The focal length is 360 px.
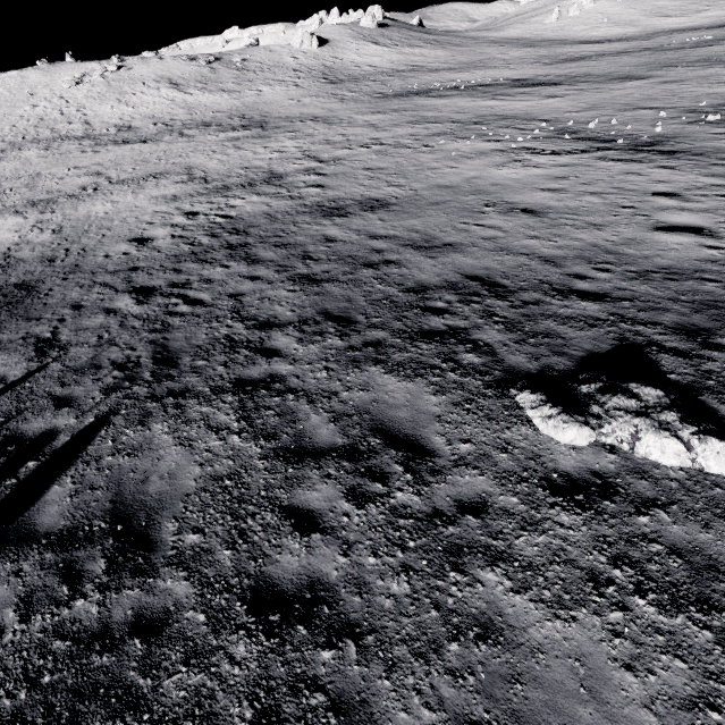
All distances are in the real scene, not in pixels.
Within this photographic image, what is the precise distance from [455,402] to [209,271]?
371 inches

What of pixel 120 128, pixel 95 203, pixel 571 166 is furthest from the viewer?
pixel 120 128

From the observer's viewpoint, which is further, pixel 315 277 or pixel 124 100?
pixel 124 100

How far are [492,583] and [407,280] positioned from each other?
305 inches

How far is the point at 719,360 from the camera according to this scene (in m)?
6.72

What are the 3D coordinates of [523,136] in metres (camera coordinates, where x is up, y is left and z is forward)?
(13.15, -9.40, 21.17)

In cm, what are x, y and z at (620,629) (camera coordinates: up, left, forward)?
(-275, -266, 375)

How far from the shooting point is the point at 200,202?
1845cm

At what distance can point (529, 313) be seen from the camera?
27.9 ft

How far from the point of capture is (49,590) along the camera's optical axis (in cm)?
448

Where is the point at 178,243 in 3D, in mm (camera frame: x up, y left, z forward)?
(4766, 7362, 14542)

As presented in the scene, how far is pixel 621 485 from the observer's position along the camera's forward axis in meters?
4.95

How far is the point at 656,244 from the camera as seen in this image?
421 inches

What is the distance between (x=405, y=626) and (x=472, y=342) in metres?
5.43

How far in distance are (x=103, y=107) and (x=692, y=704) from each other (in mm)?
58510

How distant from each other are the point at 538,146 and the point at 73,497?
23785 millimetres

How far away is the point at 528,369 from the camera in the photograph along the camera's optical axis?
22.9 ft

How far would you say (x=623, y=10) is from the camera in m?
75.8

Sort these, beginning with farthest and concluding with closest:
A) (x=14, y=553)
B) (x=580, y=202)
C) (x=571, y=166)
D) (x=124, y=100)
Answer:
(x=124, y=100)
(x=571, y=166)
(x=580, y=202)
(x=14, y=553)

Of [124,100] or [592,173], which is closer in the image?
[592,173]

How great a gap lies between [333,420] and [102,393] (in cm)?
491

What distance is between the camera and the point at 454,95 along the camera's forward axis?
34019mm
